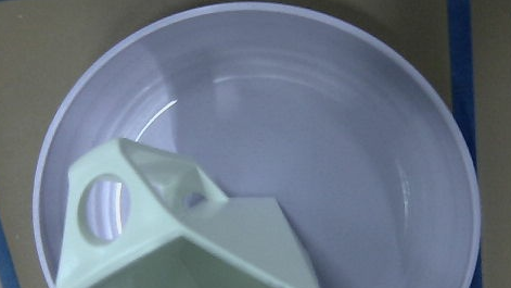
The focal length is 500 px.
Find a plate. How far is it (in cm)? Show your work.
Location: (297, 110)
Edge pixels: (58, 112), (479, 239)
Apparent span = √((479 − 58)² + (239 − 112)²) = 440 px
Actual span ≈ 19.1 cm
Distance from the camera = focal length × actual span ÷ apparent span = 500 × 19.1 ÷ 440 = 21.7 cm
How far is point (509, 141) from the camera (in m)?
0.233
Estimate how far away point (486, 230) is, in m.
0.245
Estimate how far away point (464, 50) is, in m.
0.223
